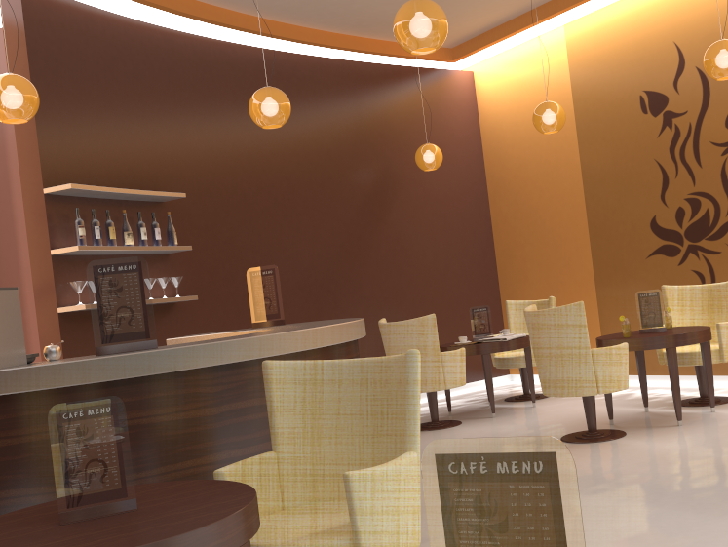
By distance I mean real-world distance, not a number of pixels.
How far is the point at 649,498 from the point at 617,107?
5268 millimetres

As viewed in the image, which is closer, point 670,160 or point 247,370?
point 247,370

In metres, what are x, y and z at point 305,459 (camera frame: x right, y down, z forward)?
(-0.22, 0.71, 3.30)

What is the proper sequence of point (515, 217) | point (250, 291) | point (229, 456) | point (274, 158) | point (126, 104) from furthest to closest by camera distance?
1. point (515, 217)
2. point (274, 158)
3. point (126, 104)
4. point (250, 291)
5. point (229, 456)

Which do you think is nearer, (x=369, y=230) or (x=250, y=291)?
(x=250, y=291)

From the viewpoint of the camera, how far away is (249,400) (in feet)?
12.8

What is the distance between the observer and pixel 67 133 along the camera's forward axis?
22.0 feet

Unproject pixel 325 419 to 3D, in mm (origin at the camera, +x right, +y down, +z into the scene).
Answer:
(-145, 561, 3319)

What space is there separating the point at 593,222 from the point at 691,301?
1799mm

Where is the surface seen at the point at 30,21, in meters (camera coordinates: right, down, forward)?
(-2.43, -1.83, 6.49)

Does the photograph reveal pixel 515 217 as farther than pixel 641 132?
Yes

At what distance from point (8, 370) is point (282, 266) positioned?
5078 millimetres

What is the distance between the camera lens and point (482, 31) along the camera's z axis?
9.57 metres

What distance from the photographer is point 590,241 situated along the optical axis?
9132mm

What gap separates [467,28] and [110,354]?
6740 millimetres

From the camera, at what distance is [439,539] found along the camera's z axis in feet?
3.63

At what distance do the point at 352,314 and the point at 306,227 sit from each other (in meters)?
1.04

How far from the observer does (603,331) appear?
9066 millimetres

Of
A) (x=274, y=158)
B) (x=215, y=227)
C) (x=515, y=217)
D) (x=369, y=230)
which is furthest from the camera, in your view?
(x=515, y=217)

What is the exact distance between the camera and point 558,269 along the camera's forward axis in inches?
376

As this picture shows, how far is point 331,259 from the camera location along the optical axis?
8993 mm

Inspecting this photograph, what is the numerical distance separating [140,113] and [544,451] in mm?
6902

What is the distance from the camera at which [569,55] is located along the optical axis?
9167 mm
